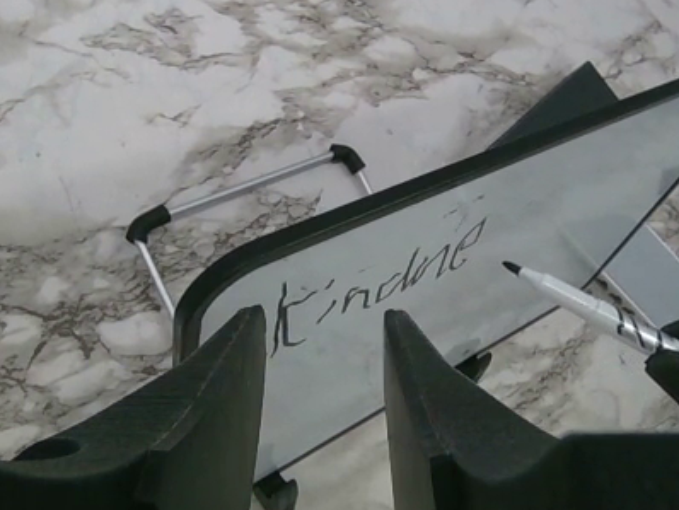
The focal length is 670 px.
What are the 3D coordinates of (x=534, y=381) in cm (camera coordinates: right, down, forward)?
(13.1, 8.4, 44.6)

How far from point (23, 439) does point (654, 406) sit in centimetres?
41.5

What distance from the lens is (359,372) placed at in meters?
0.294

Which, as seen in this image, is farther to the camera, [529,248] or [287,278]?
[529,248]

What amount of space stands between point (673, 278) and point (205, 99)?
367mm

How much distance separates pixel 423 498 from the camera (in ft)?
0.258

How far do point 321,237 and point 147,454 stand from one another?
11.0cm

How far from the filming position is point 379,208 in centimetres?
18.6

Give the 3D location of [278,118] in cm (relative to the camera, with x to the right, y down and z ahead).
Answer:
(-3.8, -8.6, 42.0)

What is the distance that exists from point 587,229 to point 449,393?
267 millimetres

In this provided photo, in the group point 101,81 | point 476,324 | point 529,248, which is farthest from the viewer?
point 101,81

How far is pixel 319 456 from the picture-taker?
0.370 meters

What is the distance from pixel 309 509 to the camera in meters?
0.359

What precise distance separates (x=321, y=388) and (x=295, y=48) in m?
0.252

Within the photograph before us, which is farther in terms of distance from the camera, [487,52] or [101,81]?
[487,52]

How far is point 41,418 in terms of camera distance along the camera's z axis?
31.8cm

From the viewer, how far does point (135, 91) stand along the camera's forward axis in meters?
0.385

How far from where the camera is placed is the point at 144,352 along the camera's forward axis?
34.6 centimetres

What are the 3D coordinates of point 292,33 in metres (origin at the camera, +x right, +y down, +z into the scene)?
(-0.031, -0.148, 0.444)

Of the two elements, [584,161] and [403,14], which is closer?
[584,161]

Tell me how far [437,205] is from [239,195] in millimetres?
206

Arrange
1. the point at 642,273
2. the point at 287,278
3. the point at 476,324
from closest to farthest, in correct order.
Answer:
the point at 287,278
the point at 476,324
the point at 642,273

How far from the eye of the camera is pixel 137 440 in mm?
78
